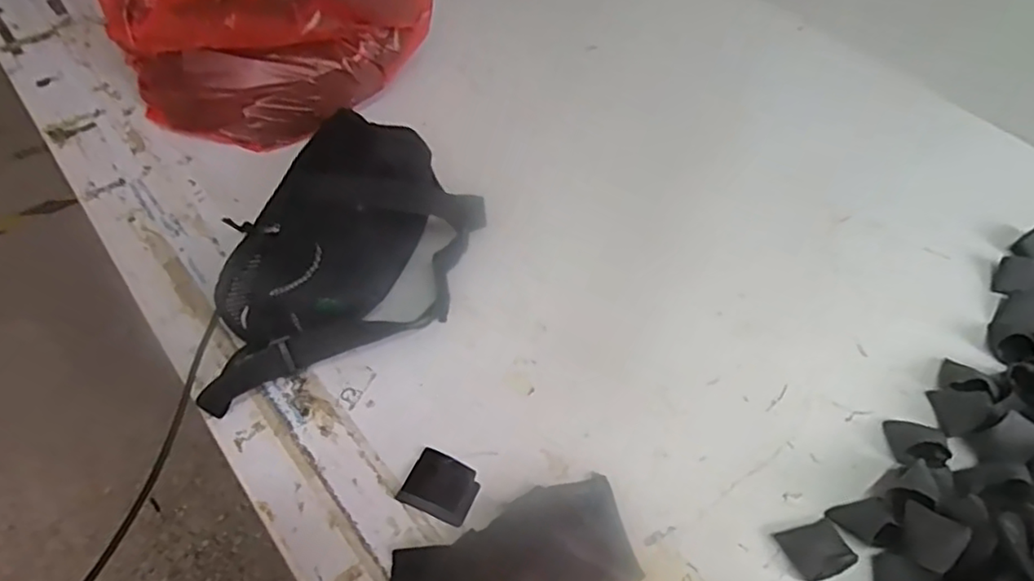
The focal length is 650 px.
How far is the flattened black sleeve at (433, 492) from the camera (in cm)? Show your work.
Opposite edges: (409, 472), (473, 502)
Actual size: about 5.4 cm
Size in pixels = sqrt((473 - 409)^2 + (502 - 472)^2) = 71 px
Depth = focal length * actual size / size in pixels = 650 * 5.4 / 71 = 49.4 cm
